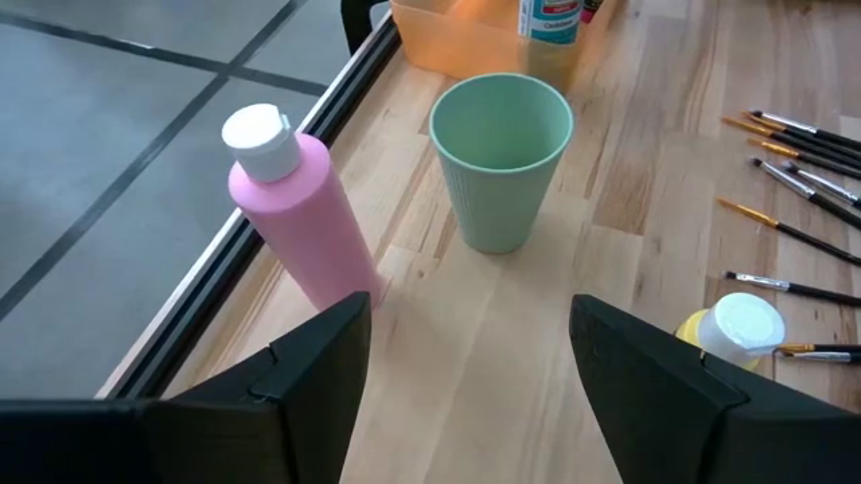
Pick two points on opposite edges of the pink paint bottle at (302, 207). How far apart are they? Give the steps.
Real size ≈ 4.5 cm
Edge pixels: (256, 227), (343, 191)
Apparent size = √((343 - 256)² + (227 - 191)²) = 94 px
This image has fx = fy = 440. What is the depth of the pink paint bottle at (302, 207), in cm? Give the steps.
Depth = focal length · real size / apparent size = 440 · 4.5 / 94 = 21.1 cm
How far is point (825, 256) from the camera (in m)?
0.303
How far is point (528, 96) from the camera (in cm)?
27.5
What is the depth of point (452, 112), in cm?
27.5
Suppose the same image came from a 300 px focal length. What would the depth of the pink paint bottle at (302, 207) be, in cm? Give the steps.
Depth = focal length · real size / apparent size = 300 · 4.5 / 94 = 14.4 cm
